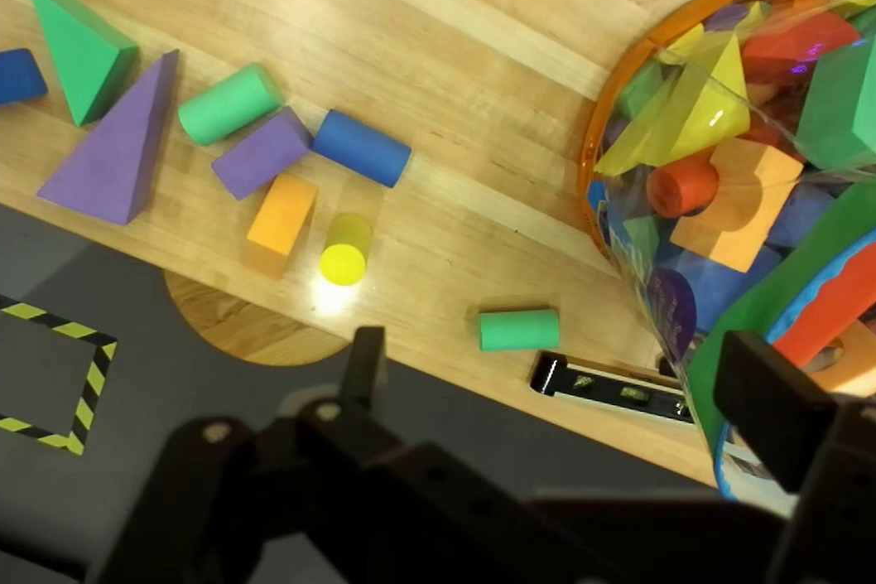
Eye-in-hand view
How long would the orange block at [288, 204] be if I held it up to a ruler?
9.0 cm
What distance is the blue cylinder at [351, 143] from the camera at?
48.3 cm
I need the length of the blue cylinder at [351, 143].
7.3 cm
To grasp the orange block at [288, 204], what opening width is needed?
4.0 cm
Tell me if the purple block at [273, 147] is wider than 2.2 cm. Answer yes or no.
yes
